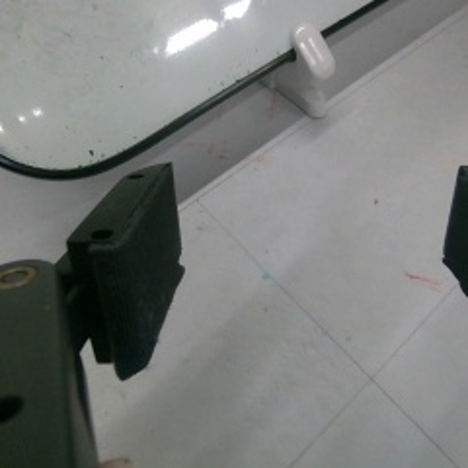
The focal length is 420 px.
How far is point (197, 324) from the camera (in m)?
0.144
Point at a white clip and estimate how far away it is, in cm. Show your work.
Location: (299, 77)
Edge pixels: (295, 102), (325, 39)
Apparent span = √((325 − 295)² + (102 − 39)²) = 70 px
True span ≈ 3.1 cm
Depth = focal length × true span / apparent span = 420 × 3.1 / 70 = 18.6 cm
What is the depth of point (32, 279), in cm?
7.4
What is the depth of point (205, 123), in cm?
18.7
